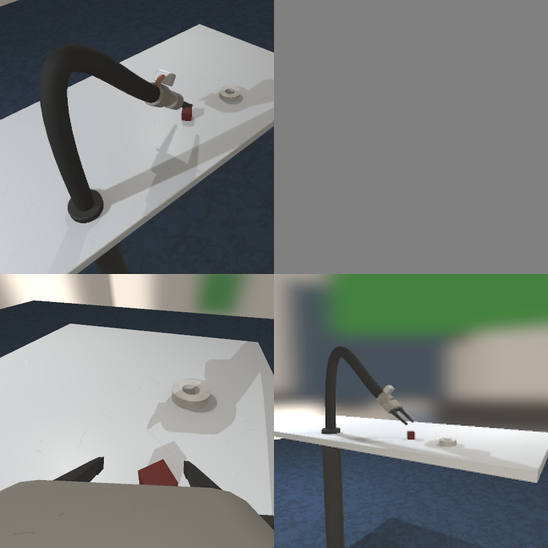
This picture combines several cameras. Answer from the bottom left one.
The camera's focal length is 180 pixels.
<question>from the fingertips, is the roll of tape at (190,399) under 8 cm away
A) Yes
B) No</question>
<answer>B) No</answer>
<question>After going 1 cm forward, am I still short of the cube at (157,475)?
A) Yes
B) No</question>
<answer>A) Yes</answer>
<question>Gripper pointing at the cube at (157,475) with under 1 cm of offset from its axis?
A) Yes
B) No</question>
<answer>B) No</answer>
